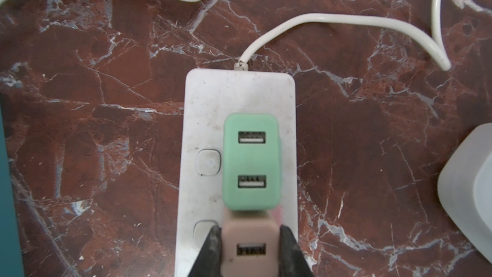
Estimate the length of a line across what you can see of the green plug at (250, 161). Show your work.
True size ≈ 2.6 cm
Endpoints: (223, 161), (281, 161)
Size in the image = 281 − 223 = 58 px
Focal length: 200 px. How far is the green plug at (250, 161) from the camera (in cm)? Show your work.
Depth = focal length × true size / size in the image = 200 × 2.6 / 58 = 9.0 cm
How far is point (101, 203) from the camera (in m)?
0.15
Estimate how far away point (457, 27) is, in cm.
20.3
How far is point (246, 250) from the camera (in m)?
0.08
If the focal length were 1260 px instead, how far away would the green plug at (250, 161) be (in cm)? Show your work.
Depth = focal length × true size / size in the image = 1260 × 2.6 / 58 = 56.5 cm
